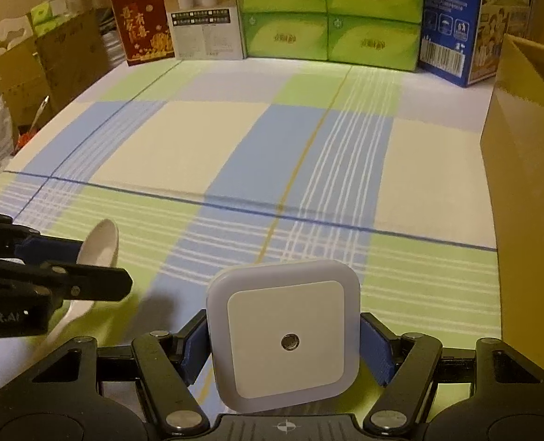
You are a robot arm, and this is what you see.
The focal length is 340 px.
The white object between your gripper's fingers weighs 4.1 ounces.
- Which has the larger distance to the camera, point (36, 141) or the table @ (436, 181)? Tell me briefly.
- point (36, 141)
- i need the depth for point (69, 75)
Answer in cm. Tell me briefly.
- Depth: 100.9cm.
- does point (259, 46) sit further than 30cm away from the lens
- yep
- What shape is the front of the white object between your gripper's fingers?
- It is a square with rounded corners.
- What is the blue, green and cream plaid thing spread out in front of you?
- It is a tablecloth covering a table.
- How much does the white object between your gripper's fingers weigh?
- 4.1 ounces
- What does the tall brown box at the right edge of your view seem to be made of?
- Cardboard
- What's the distance from my viewpoint to the white square plug-in night light @ (284, 332) (cm)? Tell me briefly.
- I'd estimate 12.0cm.
